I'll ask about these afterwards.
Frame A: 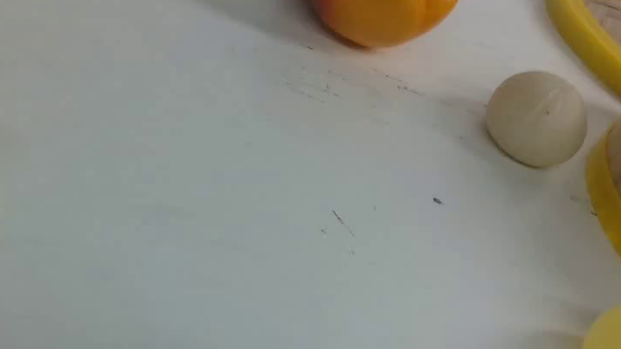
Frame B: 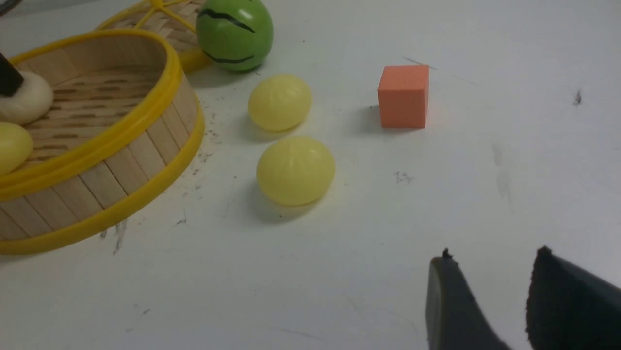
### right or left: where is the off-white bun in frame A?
right

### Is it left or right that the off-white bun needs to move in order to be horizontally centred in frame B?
right

